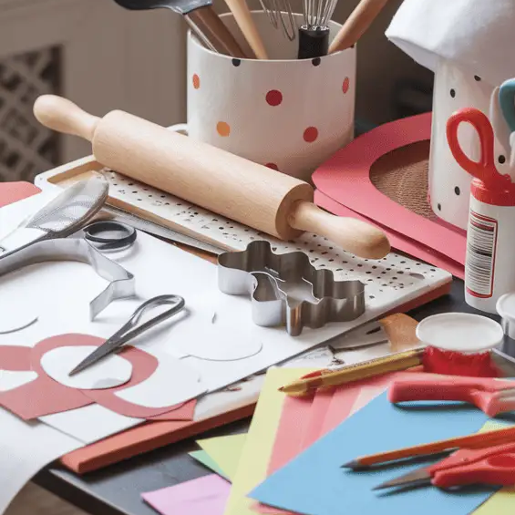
Estimate the true distance between the wooden rolling pin at pixel column 208, row 176 and pixel column 157, row 342. [m] 0.21
Find which of pixel column 201, row 484 and the wooden rolling pin lies farther from the camera. wooden rolling pin
dist pixel column 433, row 427 to the blue construction paper at pixel column 355, row 489, in m? 0.09
I want to know how far pixel column 201, row 484 is from pixel column 102, row 467. [m] 0.07
Tell me how far into the scene the blue construction paper at pixel column 355, row 489 sits, measured from the camera. [m] 1.40
i need the depth for pixel column 102, row 467
[m] 1.43
